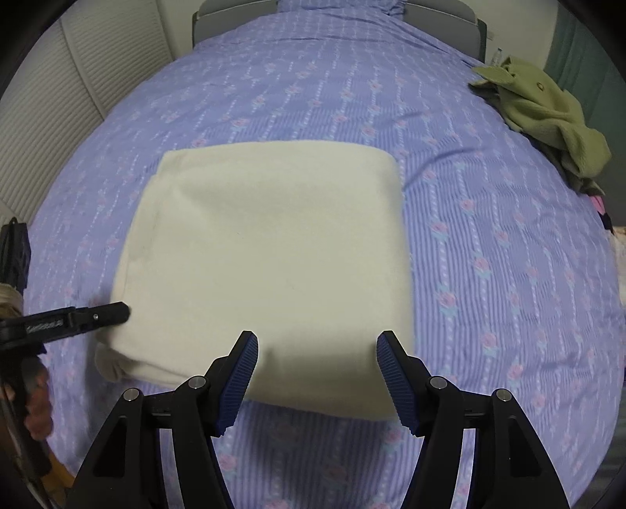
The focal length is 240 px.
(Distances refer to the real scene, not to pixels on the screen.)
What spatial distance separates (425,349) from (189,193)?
0.27m

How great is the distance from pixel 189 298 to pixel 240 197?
9.5cm

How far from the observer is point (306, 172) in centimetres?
19.5

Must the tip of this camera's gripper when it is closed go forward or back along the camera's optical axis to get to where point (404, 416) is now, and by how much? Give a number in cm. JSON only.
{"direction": "back", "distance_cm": 6.1}

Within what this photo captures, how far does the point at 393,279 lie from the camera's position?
16.1cm

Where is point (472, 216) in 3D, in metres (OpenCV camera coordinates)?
(0.194, -0.063, 0.247)

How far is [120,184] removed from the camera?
296 millimetres

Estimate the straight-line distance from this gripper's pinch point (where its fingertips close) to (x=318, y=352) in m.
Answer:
0.03

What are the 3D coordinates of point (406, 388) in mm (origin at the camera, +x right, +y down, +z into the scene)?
(32, 42, 72)

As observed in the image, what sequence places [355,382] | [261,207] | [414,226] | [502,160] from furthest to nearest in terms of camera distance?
[502,160], [414,226], [261,207], [355,382]

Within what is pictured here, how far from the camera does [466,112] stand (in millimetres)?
356

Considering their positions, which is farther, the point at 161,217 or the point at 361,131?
the point at 361,131

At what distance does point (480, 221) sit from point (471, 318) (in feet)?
0.42

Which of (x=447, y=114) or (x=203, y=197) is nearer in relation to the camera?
(x=203, y=197)

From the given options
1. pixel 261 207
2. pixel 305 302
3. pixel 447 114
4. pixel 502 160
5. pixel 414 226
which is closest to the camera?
pixel 305 302

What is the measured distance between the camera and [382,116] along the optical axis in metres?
0.32

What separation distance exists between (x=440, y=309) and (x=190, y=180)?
275 millimetres

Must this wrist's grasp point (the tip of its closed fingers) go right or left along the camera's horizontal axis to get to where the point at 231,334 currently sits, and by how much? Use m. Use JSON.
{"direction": "left", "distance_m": 0.061}

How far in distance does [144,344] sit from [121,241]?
166 mm

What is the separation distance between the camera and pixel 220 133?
314 mm

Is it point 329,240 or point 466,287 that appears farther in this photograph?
point 466,287

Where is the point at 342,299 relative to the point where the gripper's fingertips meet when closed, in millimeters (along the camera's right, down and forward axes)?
(17, -15, 29)

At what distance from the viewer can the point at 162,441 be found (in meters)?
0.16

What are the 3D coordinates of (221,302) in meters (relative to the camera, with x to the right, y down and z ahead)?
(-0.070, 0.026, 0.169)

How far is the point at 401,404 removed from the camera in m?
0.07

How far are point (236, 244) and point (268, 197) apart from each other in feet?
0.16

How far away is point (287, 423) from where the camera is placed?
171 millimetres
